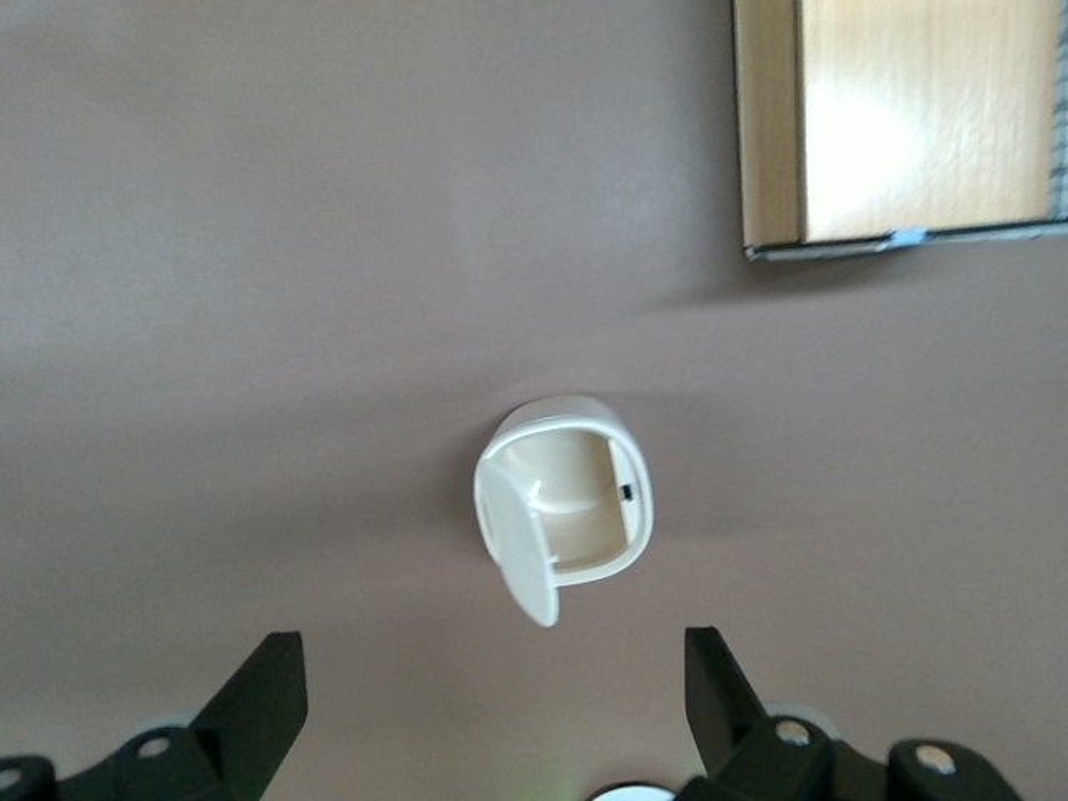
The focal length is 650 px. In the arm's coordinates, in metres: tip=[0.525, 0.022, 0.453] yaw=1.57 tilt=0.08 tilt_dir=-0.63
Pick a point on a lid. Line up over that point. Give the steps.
Lid: at (513, 524)
Spot straight below the gripper: (557, 361)
Error right in the picture ≈ -0.032 m
Error up in the picture ≈ -0.104 m
Picture right, in the arm's axes = (cos(yaw), sin(yaw)) = (cos(1.57), sin(1.57)) = (0.001, 1.000)
Picture up, in the arm's axes = (-sin(yaw), cos(yaw)) = (-1.000, 0.001)
Move = error right × picture right + error up × picture up = -0.032 × (0.001, 1.000) + (-0.104) × (-1.000, 0.001) = (0.104, -0.032) m
Goal = tip + move = (0.525, 0.022) + (0.104, -0.032) = (0.629, -0.010) m
Length of the move = √(0.104² + (-0.032)²) = 0.109 m
Lined up to begin with (within 0.02 m)? 0.109 ≥ 0.02, so no
